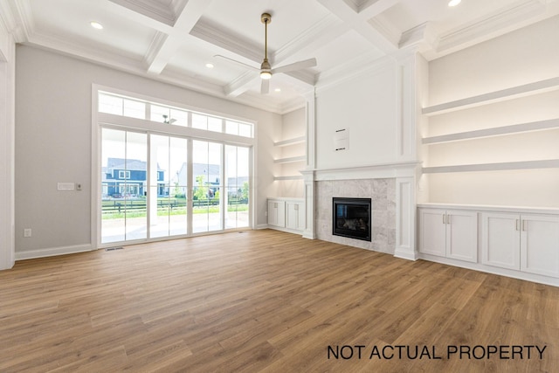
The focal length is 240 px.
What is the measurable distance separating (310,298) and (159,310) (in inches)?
57.3

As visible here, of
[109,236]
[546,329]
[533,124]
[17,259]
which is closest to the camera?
[546,329]

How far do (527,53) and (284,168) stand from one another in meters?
5.33

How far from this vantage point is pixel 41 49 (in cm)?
397

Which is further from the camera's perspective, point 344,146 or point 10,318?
point 344,146

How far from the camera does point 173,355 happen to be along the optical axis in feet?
5.35

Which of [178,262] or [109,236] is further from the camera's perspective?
[109,236]

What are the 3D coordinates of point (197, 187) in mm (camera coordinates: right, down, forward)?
(-1955, 21, 5785)

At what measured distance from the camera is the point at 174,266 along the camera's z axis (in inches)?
137

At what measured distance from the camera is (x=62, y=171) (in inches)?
164

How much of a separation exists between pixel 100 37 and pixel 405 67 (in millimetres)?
5132

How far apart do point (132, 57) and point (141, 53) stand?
240 mm

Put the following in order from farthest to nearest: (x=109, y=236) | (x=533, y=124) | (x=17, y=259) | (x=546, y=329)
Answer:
(x=109, y=236)
(x=17, y=259)
(x=533, y=124)
(x=546, y=329)

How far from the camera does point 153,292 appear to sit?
2.63 metres

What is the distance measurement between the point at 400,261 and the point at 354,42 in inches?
145

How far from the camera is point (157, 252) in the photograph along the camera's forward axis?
4.23 metres

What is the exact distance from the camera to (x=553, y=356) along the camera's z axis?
1.64 meters

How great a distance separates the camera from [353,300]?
244 centimetres

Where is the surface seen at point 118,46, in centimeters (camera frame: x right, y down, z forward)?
(-286, -248, 429)

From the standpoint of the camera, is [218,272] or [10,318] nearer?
[10,318]

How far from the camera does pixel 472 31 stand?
3662 mm

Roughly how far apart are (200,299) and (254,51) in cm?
403

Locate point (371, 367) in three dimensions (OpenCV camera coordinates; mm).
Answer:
(591, 1159, 1549)
